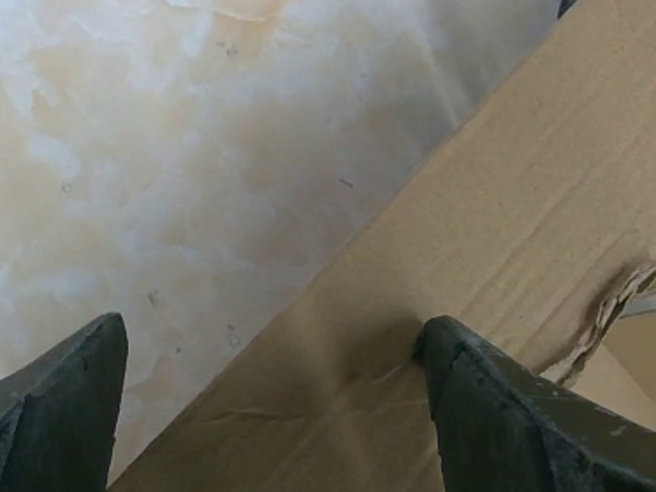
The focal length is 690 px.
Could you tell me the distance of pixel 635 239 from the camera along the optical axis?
0.549ft

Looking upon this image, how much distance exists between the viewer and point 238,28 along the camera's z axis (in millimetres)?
327

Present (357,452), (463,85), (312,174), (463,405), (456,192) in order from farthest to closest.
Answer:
(463,85)
(312,174)
(456,192)
(357,452)
(463,405)

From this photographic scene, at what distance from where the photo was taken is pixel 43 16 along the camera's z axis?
301mm

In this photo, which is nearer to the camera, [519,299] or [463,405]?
[463,405]

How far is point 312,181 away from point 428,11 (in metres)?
0.113

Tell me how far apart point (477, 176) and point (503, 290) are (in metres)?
0.029

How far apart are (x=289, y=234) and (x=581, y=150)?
0.554ft

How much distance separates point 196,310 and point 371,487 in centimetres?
17.5

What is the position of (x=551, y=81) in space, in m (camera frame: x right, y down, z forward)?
(0.057, -0.042, 0.179)

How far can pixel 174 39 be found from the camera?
317 mm

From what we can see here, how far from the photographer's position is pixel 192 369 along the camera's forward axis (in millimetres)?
299

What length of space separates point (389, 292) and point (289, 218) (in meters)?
0.172

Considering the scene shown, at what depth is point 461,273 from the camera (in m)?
0.161

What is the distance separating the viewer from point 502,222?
166 millimetres

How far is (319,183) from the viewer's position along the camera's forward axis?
0.328 metres

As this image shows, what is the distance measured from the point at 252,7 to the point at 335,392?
239mm

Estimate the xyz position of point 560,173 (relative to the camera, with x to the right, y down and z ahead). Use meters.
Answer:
(0.056, -0.018, 0.171)

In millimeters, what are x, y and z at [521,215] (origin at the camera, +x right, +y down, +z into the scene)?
(46, -7, 167)

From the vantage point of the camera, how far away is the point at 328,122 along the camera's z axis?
0.334 metres

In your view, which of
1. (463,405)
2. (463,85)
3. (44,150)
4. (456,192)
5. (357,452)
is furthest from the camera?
(463,85)

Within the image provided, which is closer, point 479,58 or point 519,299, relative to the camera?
point 519,299

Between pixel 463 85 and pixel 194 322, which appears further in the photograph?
pixel 463 85
